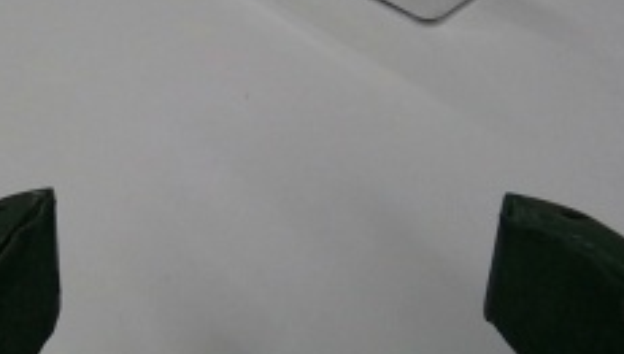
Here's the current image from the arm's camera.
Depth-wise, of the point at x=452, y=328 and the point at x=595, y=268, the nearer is the point at x=595, y=268.
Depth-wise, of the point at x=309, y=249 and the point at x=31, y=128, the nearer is the point at x=309, y=249.
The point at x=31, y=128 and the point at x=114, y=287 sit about 88 millimetres from each other.
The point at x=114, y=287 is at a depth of 181 millimetres.
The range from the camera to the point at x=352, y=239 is 193 millimetres.
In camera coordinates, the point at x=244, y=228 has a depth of 196 millimetres.
